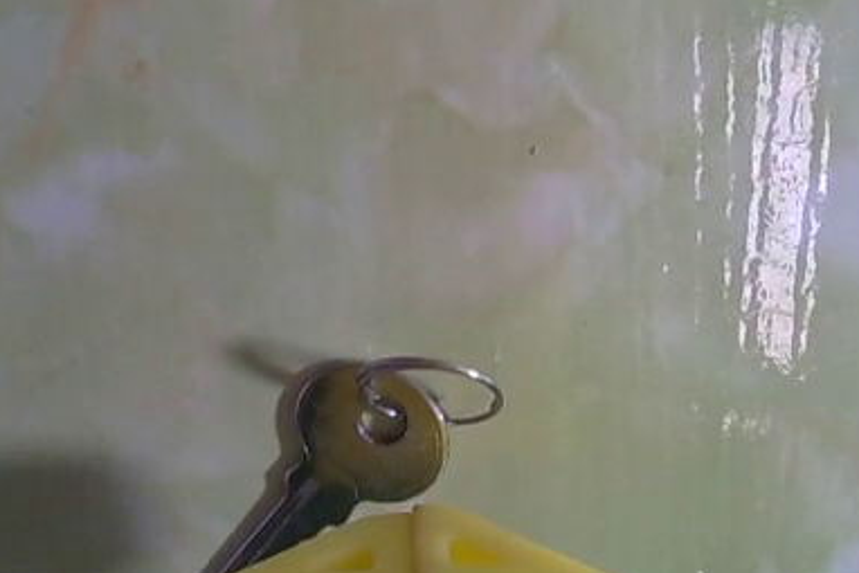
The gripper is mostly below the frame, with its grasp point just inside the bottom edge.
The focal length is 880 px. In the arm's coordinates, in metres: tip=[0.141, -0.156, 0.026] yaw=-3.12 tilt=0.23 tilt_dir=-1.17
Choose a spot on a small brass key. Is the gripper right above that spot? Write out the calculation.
Small brass key: pixel (385, 441)
Going straight down, the gripper lands at: (422, 471)
Offset right in the image ≈ -0.005 m
Offset up in the image ≈ 0.003 m
Image right, in the arm's axes = (cos(yaw), sin(yaw)) = (cos(-3.12), sin(-3.12)) = (-1.000, -0.022)
Image up, in the arm's axes = (-sin(yaw), cos(yaw)) = (0.022, -1.000)
Move = offset right × image right + offset up × image up = -0.005 × (-1.000, -0.022) + 0.003 × (0.022, -1.000) = (0.005, -0.003) m
New position = tip + move = (0.141, -0.156) + (0.005, -0.003) = (0.146, -0.159) m
Length of the move = √(0.005² + (-0.003)²) = 0.006 m
Lined up (within 0.02 m)? 0.006 < 0.02, so yes
